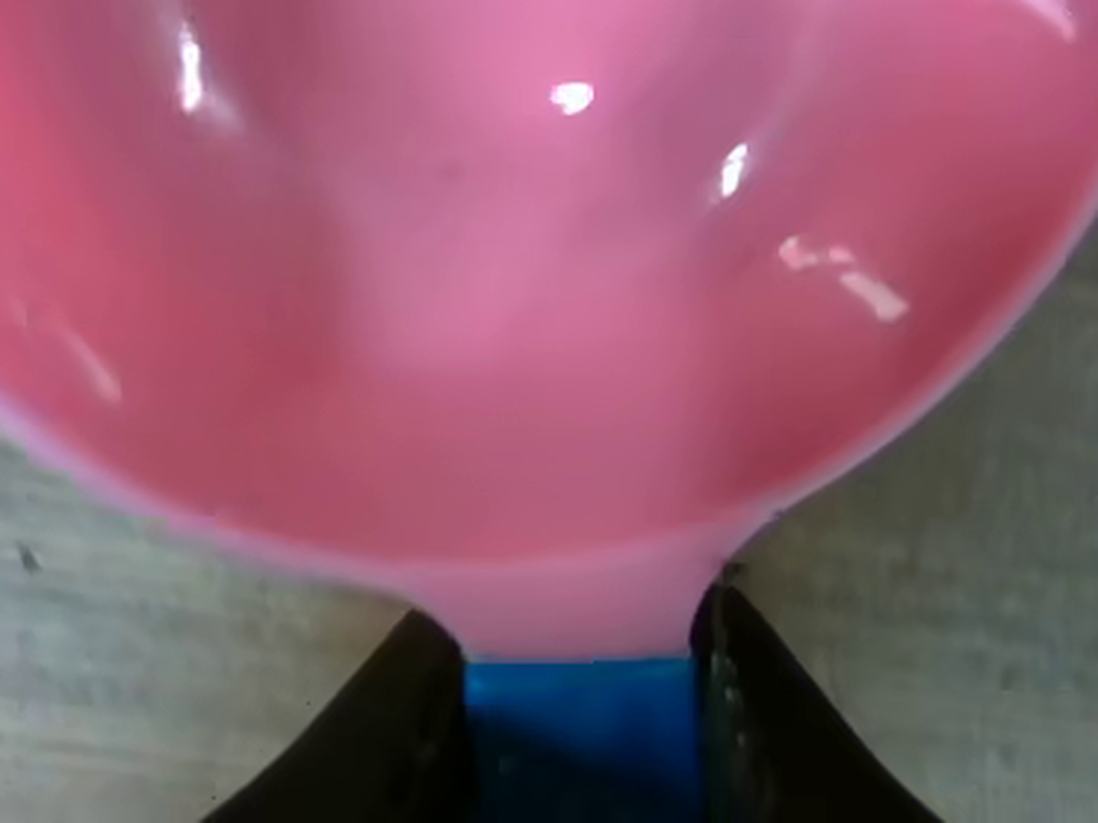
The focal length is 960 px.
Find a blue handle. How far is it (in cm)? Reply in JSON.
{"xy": [582, 730], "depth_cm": 7.5}
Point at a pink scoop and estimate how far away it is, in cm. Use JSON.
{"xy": [453, 143], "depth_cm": 8.3}
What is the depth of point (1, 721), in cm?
9.8
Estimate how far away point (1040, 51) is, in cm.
8.4
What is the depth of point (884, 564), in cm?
9.9
